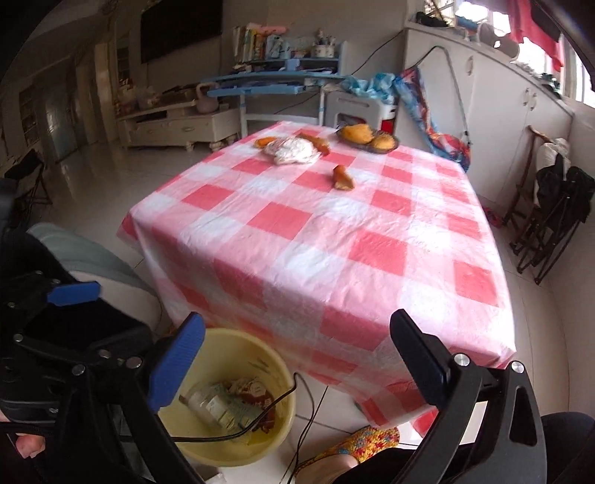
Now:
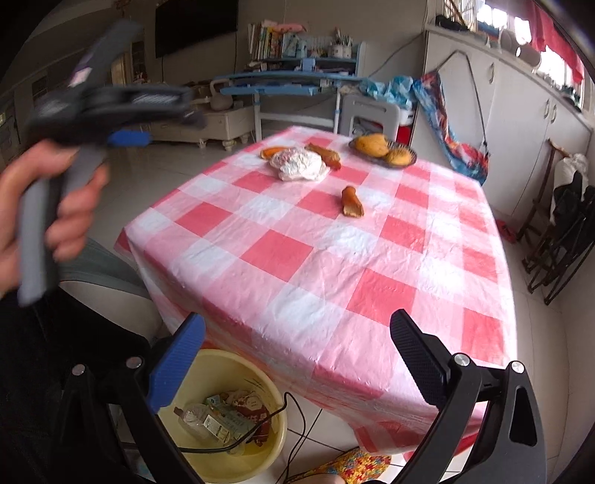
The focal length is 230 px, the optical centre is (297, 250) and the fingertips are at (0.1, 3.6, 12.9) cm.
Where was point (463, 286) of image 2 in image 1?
[450, 242]
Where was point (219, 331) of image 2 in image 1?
[225, 302]
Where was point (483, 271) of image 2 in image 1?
[468, 232]
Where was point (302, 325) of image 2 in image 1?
[310, 273]
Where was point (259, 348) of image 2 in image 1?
[270, 302]
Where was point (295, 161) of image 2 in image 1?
[289, 146]
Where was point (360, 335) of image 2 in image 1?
[363, 278]
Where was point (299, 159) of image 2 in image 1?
[293, 144]
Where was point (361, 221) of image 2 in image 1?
[352, 193]
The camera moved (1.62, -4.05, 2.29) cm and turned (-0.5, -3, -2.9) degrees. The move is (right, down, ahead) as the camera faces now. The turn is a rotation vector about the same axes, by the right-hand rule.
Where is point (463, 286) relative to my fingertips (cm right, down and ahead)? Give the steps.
Same point in image 1: (450, 242)
Lens distortion: too large to triangulate
Depth ≈ 19.7 cm
Right of the camera ≈ 17.8 cm
Down from the camera ≈ 3.9 cm
Offset = (right, down, depth) − fingertips = (17.8, 3.9, 19.7) − (0.1, 3.6, 12.9) = (17.7, 0.3, 6.8) cm
Between the fingers? no
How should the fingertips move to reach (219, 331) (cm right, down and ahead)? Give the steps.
Same point in image 1: (225, 302)
Lens distortion: too large to triangulate
Depth ≈ 24.8 cm
Right of the camera ≈ -9.2 cm
Down from the camera ≈ 9.5 cm
Offset = (right, down, depth) − fingertips = (-9.2, 9.5, 24.8) − (0.1, 3.6, 12.9) = (-9.3, 5.9, 11.9) cm
Between the fingers? no
